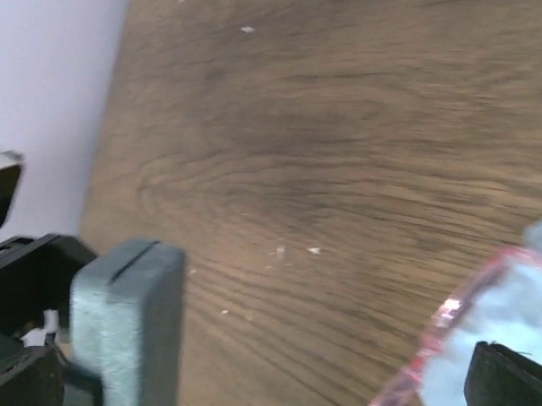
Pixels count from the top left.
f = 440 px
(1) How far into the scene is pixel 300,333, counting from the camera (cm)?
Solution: Close to 31.9 cm.
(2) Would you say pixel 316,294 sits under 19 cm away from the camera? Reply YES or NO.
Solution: NO
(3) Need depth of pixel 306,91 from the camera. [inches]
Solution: Approximately 14.2 in.
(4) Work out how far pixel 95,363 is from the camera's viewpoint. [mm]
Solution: Looks like 183 mm.
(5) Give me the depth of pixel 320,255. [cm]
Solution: Somewhere near 31.8 cm.
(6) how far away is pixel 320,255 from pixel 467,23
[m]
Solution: I get 0.173 m.
